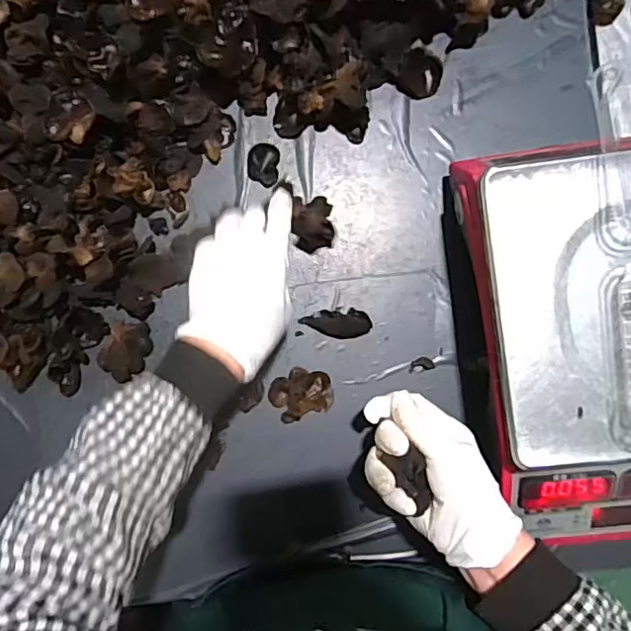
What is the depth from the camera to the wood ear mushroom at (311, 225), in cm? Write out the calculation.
Opposite edges: (314, 198), (313, 254)
Real size parallel to the image plane ≈ 5.1 cm
Apparent size = √((314 - 313)² + (254 - 198)²) = 56 px
Focal length ≈ 550 px
Distance from the camera = focal length × real size / apparent size = 550 × 5.1 / 56 = 50.1 cm
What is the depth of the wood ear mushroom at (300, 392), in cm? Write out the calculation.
Opposite edges: (267, 396), (333, 396)
Real size parallel to the image plane ≈ 6.1 cm
Apparent size = 333 - 267 = 66 px
Distance from the camera = focal length × real size / apparent size = 550 × 6.1 / 66 = 50.8 cm
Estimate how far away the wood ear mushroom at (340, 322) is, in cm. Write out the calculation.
Opposite edges: (299, 323), (372, 321)
Real size parallel to the image plane ≈ 6.7 cm
Apparent size = √((372 - 299)² + (323 - 321)²) = 73 px
Distance from the camera = focal length × real size / apparent size = 550 × 6.7 / 73 = 50.5 cm
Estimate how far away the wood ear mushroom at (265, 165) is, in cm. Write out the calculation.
Opposite edges: (265, 142), (265, 189)
Real size parallel to the image plane ≈ 4.3 cm
Apparent size = 189 - 142 = 47 px
Distance from the camera = focal length × real size / apparent size = 550 × 4.3 / 47 = 50.3 cm
